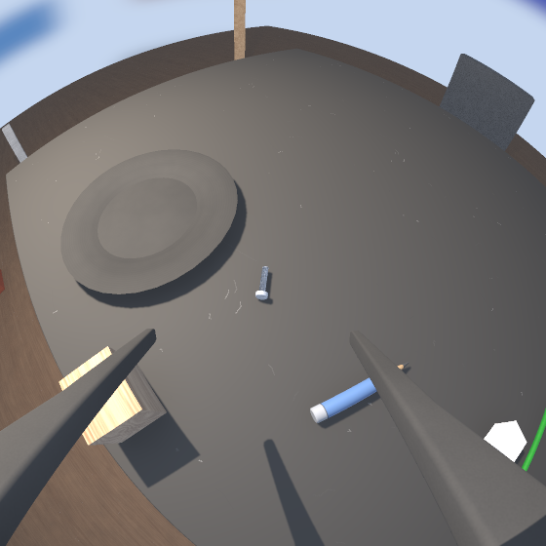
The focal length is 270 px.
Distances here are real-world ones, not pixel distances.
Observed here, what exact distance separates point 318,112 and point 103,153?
388 millimetres

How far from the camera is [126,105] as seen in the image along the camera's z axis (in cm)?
45.8

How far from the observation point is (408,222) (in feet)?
1.030

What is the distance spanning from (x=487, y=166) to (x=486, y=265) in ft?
1.012

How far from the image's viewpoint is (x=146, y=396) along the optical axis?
176 millimetres

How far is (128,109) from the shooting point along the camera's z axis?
44.6cm

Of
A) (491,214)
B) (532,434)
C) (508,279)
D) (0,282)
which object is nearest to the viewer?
(532,434)

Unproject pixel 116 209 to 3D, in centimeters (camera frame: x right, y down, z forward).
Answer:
(-19.5, -7.9, 29.6)

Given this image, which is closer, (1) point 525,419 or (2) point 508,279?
(1) point 525,419

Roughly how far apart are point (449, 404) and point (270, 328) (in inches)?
7.57

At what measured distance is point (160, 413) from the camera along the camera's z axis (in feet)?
0.606

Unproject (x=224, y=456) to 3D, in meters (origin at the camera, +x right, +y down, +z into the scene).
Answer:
(-0.038, 0.145, 0.180)

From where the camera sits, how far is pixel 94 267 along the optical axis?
0.244 m

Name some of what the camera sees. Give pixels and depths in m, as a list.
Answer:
- bolt (262,285): 0.250 m
- marker (344,400): 0.195 m
- block (121,408): 0.147 m
- pen (540,427): 0.173 m
- plate (147,221): 0.287 m

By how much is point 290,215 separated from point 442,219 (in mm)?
215

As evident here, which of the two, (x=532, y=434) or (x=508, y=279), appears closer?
(x=532, y=434)

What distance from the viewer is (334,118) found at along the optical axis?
0.438 m

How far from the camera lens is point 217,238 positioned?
264 mm
